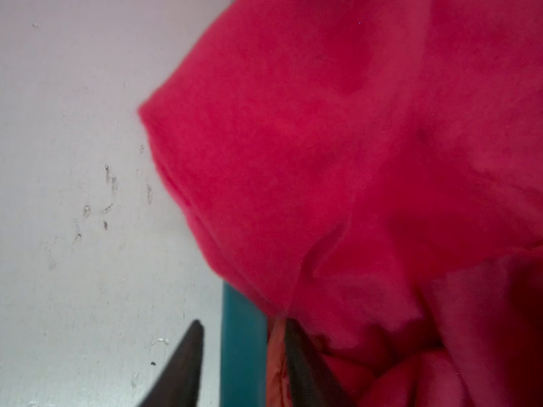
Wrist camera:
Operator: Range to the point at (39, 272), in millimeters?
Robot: 125 millimeters
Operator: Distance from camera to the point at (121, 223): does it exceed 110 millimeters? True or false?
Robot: True
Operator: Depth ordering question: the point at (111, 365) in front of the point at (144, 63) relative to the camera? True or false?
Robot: True
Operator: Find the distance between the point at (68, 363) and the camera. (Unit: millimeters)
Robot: 127 millimeters
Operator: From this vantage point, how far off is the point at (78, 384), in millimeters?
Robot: 128 millimeters
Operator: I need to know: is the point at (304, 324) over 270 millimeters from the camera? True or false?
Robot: False
